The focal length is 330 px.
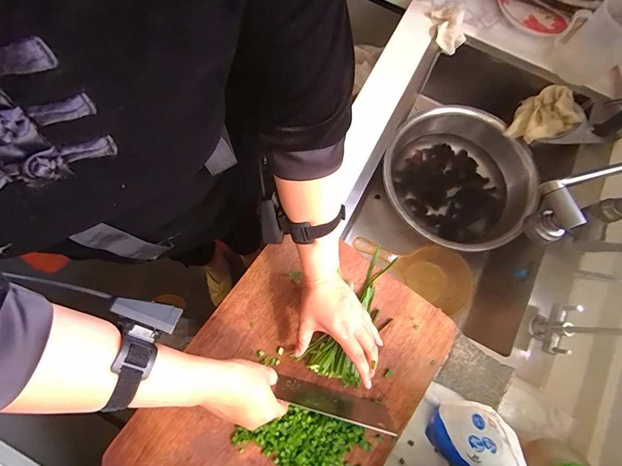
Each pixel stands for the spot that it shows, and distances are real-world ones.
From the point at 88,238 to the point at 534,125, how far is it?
81.9 cm

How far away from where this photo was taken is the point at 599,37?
64.3 centimetres

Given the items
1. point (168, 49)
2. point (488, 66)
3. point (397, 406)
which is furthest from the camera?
point (488, 66)

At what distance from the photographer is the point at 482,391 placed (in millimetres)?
536

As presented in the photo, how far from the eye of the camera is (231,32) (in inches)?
7.82

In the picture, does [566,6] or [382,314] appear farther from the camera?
[566,6]

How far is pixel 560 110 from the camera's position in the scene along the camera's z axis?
69.6 cm

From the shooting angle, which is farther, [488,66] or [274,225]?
[488,66]

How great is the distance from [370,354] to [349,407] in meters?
0.11

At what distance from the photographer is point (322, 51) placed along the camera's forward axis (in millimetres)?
255

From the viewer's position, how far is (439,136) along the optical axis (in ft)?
2.79

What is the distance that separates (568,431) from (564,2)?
85.4 cm

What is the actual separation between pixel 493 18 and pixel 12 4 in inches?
35.92

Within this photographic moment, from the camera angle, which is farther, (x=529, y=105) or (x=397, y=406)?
(x=529, y=105)

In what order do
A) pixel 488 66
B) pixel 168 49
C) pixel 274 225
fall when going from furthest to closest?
pixel 488 66 → pixel 274 225 → pixel 168 49

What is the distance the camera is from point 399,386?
52.1cm

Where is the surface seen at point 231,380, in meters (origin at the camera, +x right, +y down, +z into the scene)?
(-0.095, 0.177, 0.390)

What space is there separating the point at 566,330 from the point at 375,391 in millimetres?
316

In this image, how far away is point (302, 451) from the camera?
0.48 m

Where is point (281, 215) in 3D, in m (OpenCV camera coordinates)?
(-0.040, -0.023, 0.444)

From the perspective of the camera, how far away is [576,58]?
663mm

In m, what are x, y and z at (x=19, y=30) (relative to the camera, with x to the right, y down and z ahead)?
(-0.123, -0.086, 0.138)

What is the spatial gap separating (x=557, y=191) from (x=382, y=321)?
1.028 ft
